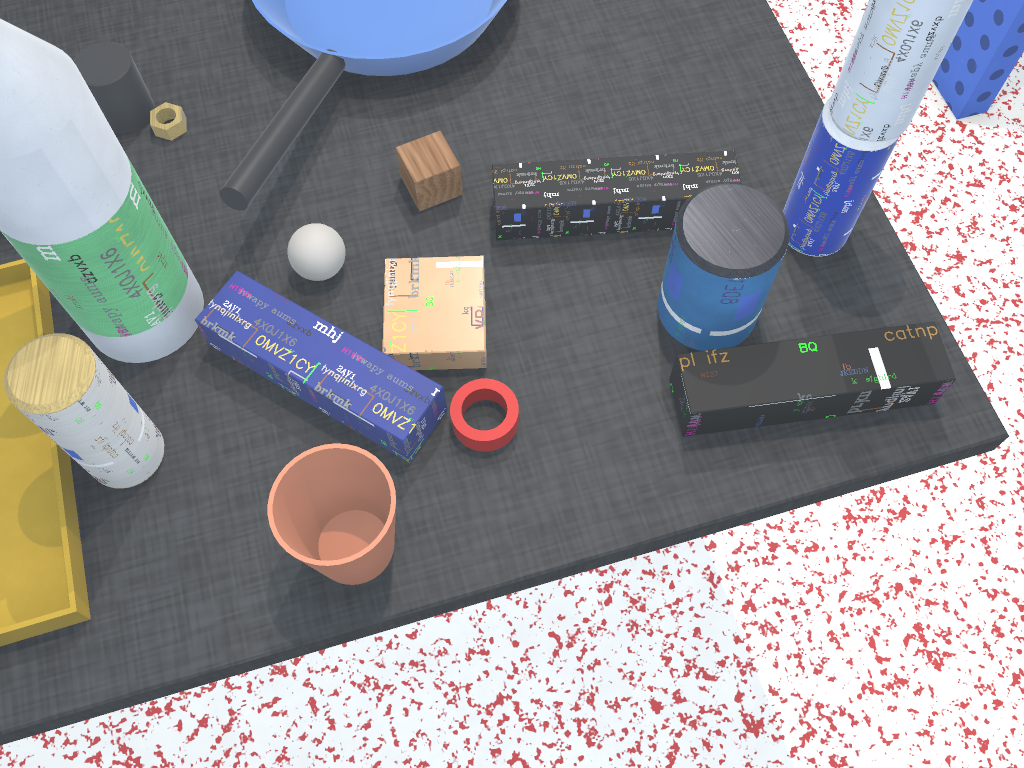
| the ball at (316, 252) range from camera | 73.3 centimetres |
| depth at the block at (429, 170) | 76.5 centimetres |
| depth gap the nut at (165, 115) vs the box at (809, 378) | 15.2 centimetres |
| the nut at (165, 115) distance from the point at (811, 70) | 133.9 centimetres |
